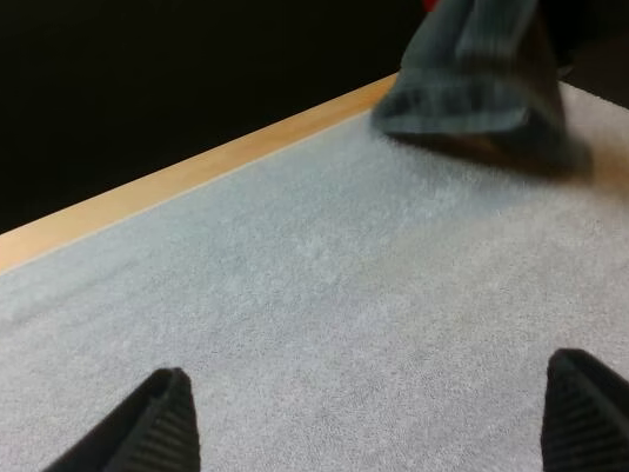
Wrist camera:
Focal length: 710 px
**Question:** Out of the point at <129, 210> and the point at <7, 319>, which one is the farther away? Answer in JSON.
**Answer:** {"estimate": "point at <129, 210>"}

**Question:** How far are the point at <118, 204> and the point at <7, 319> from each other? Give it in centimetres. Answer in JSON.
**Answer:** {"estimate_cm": 14.8}

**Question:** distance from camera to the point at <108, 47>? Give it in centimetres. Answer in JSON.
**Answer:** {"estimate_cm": 85.3}

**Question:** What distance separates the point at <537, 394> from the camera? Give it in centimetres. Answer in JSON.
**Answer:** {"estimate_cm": 46.3}

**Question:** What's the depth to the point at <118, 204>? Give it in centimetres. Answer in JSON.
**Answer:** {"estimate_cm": 65.6}

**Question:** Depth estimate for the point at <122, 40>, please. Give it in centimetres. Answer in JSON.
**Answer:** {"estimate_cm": 86.0}

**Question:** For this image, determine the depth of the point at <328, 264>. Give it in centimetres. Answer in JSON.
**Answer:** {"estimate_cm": 57.5}

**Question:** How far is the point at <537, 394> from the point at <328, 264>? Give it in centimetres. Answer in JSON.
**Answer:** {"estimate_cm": 19.1}

